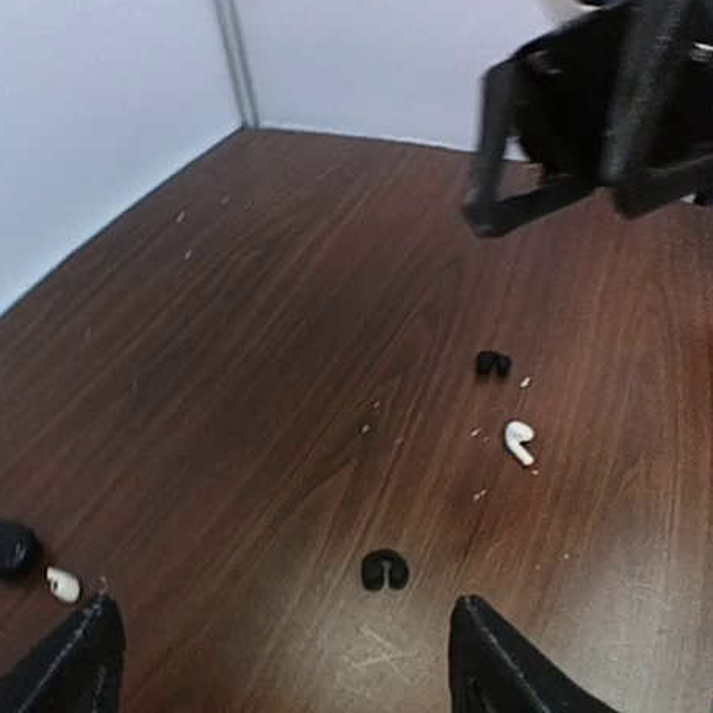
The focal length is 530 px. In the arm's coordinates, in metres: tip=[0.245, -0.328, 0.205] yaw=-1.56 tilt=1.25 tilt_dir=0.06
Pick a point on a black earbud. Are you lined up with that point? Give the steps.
Black earbud: at (383, 568)
Spot straight below the gripper: below the image
Gap right in the image ≈ 0.026 m
Gap up in the image ≈ 0.090 m
Image right, in the arm's axes = (cos(yaw), sin(yaw)) = (cos(-1.56), sin(-1.56)) = (0.011, -1.000)
Image up, in the arm's axes = (-sin(yaw), cos(yaw)) = (1.000, 0.011)
Move = gap right × image right + gap up × image up = 0.026 × (0.011, -1.000) + 0.090 × (1.000, 0.011) = (0.090, -0.025) m
Goal = tip + move = (0.245, -0.328) + (0.090, -0.025) = (0.335, -0.353) m
Length of the move = √(0.090² + (-0.025)²) = 0.093 m
Lined up (within 0.02 m)? 0.093 ≥ 0.02, so no
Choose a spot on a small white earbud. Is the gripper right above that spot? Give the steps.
Small white earbud: at (66, 588)
Spot straight below the gripper: below the image
Gap right in the image ≈ -0.170 m
Gap up in the image ≈ 0.080 m
Image right, in the arm's axes = (cos(yaw), sin(yaw)) = (cos(-1.56), sin(-1.56)) = (0.011, -1.000)
Image up, in the arm's axes = (-sin(yaw), cos(yaw)) = (1.000, 0.011)
Move = gap right × image right + gap up × image up = -0.170 × (0.011, -1.000) + 0.080 × (1.000, 0.011) = (0.078, 0.171) m
Goal = tip + move = (0.245, -0.328) + (0.078, 0.171) = (0.323, -0.157) m
Length of the move = √(0.078² + 0.171²) = 0.188 m
Lined up (within 0.02 m)? 0.188 ≥ 0.02, so no
